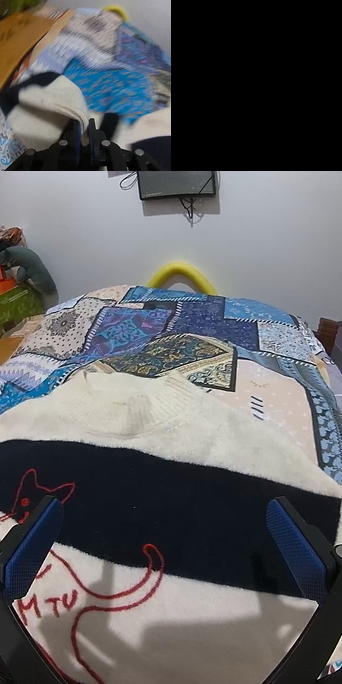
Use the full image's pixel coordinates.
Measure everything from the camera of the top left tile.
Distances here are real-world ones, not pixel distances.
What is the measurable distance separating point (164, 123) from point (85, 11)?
1.893 feet

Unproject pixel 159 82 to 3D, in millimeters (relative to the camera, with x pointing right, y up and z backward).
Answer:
(245, 15, -296)

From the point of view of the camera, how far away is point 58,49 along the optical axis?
12.01 inches

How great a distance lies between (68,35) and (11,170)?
0.401 m

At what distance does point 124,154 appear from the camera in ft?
0.208

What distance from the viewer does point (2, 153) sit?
0.117 meters

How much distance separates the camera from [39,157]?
0.059 m

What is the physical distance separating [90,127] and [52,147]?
0.043 m

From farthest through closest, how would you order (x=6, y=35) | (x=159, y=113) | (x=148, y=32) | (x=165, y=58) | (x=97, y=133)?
(x=148, y=32) > (x=165, y=58) > (x=6, y=35) > (x=159, y=113) > (x=97, y=133)

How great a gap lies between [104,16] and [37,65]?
1.480ft

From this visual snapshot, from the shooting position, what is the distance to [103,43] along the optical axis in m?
0.426

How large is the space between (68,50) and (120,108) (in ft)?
0.754

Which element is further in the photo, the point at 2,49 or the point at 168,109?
the point at 2,49

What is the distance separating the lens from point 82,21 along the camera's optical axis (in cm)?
43.7

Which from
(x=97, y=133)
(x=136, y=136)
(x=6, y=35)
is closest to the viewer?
(x=97, y=133)

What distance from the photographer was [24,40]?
346 millimetres

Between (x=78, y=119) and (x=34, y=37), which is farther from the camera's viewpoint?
(x=34, y=37)

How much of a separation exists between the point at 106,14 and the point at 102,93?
501mm

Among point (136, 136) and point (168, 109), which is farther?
point (168, 109)

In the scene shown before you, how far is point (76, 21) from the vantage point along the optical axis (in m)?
0.430

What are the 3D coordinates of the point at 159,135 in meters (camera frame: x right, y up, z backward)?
(0.159, -0.101, -0.171)

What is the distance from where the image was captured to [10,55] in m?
0.291

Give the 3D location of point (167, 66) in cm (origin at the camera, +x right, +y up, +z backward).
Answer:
(47.9, 12.1, -49.1)
